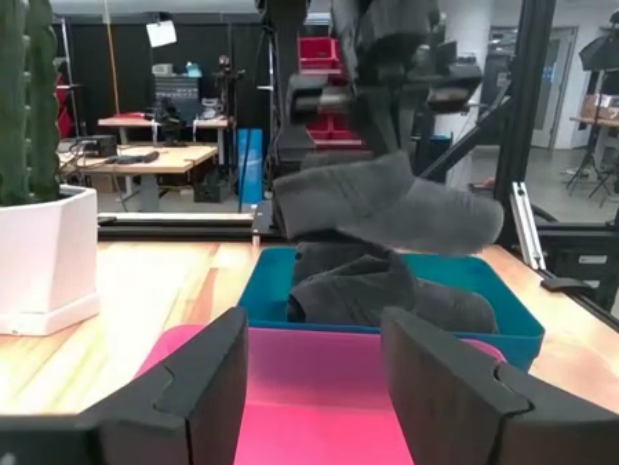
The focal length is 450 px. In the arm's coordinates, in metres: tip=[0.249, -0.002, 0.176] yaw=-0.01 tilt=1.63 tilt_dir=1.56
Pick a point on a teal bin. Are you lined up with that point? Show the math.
Teal bin: at (517, 316)
Going straight down, the gripper lands: below the picture
Offset right in the picture ≈ 0.202 m
Offset up in the picture ≈ 0.258 m
Picture right, in the arm's axes = (cos(yaw), sin(yaw)) = (cos(-0.01), sin(-0.01)) = (1.000, -0.010)
Picture up, in the arm's axes = (-sin(yaw), cos(yaw)) = (0.010, 1.000)
Move = offset right × picture right + offset up × picture up = 0.202 × (1.000, -0.010) + 0.258 × (0.010, 1.000) = (0.205, 0.256) m
New position = tip + move = (0.249, -0.002) + (0.205, 0.256) = (0.454, 0.254) m
Length of the move = √(0.205² + 0.256²) = 0.328 m
Lined up (within 0.02 m)? 0.328 ≥ 0.02, so no
